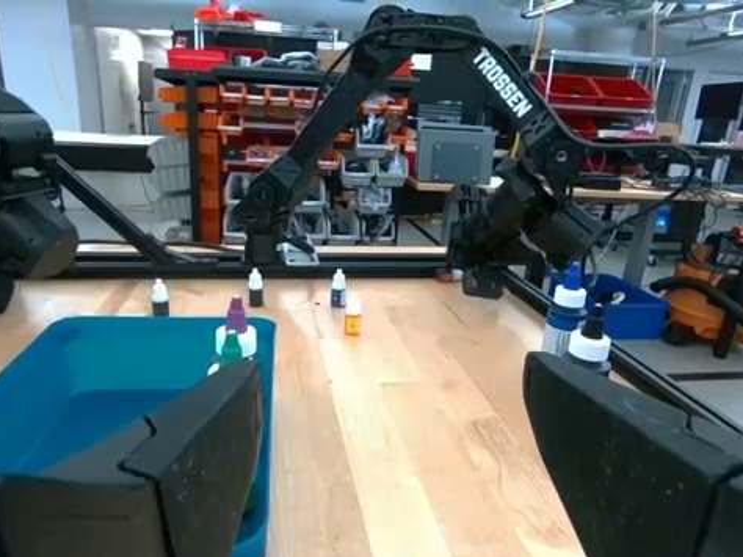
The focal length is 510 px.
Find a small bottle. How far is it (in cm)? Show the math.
Location: (590, 344)
Edge pixels: (570, 338), (609, 340)
Apparent size = √((609 − 570)² + (340 − 338)²) = 39 px
Physical size ≈ 2.8 cm
Distance from the camera = focal length × physical size ÷ apparent size = 510 × 2.8 ÷ 39 = 36.6 cm
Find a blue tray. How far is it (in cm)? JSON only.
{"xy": [105, 367], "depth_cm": 44.0}
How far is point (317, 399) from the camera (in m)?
0.452
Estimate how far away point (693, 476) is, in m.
0.060
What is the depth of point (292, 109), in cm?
224.9
